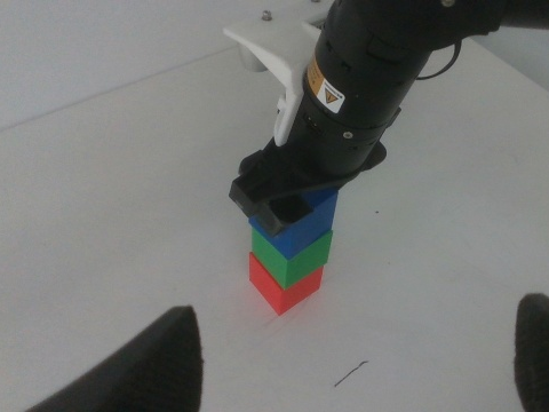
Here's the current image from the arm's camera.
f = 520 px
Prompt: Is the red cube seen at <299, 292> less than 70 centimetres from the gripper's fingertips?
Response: Yes

